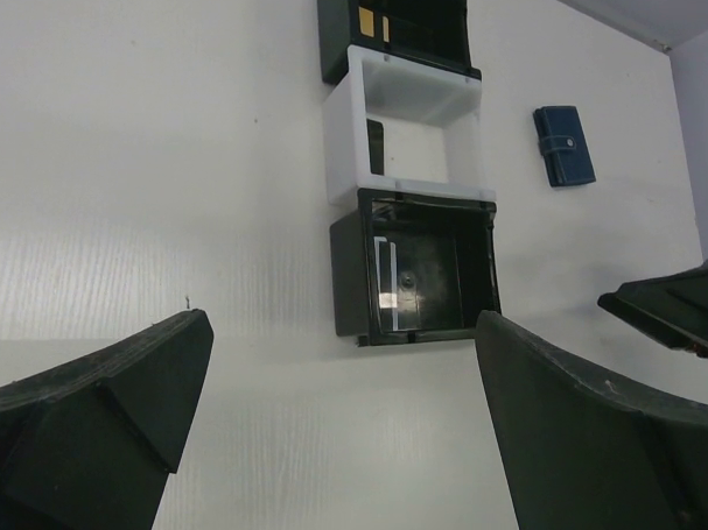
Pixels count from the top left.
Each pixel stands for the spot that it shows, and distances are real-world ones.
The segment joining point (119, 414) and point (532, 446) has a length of 88 mm.
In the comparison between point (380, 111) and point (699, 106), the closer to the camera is point (380, 111).
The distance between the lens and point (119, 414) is 95 mm.
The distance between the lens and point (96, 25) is 360 mm.
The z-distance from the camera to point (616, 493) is 69 mm.
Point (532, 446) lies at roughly 101 mm from the camera.
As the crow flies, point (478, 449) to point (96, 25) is 504 mm.
